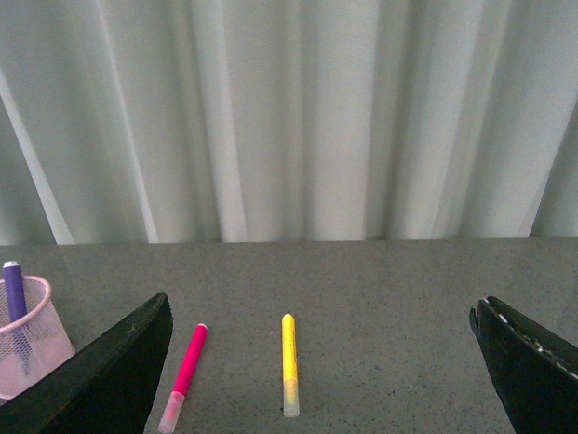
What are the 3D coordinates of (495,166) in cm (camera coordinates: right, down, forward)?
(33.8, -8.3, 60.5)

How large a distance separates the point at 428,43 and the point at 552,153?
252 mm

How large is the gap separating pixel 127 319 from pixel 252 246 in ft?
1.790

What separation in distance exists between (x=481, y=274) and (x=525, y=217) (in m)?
0.154

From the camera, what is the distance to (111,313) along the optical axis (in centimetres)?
49.4

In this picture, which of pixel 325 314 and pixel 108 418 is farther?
pixel 325 314

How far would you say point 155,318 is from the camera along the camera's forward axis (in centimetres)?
8.9

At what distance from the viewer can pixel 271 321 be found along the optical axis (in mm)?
472

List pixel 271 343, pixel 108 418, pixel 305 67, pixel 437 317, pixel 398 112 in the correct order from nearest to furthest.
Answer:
pixel 108 418 < pixel 271 343 < pixel 437 317 < pixel 305 67 < pixel 398 112

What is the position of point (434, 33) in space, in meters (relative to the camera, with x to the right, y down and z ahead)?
(0.194, -0.244, 0.495)

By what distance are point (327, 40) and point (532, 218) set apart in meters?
0.452

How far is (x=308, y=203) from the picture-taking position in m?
0.651

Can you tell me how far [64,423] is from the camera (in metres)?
0.060

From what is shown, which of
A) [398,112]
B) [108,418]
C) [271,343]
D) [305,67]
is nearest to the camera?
[108,418]

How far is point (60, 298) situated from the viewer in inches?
20.60

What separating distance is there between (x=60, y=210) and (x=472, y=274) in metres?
0.659

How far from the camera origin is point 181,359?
1.381ft

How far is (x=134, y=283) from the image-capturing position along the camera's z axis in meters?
0.548

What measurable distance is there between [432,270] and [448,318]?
0.340ft

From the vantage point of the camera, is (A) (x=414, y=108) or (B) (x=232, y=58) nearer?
(B) (x=232, y=58)

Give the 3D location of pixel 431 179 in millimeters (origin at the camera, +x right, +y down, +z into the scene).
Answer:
(224, -59, 584)

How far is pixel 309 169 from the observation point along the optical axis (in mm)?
615

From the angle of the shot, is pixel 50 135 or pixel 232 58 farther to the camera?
pixel 50 135
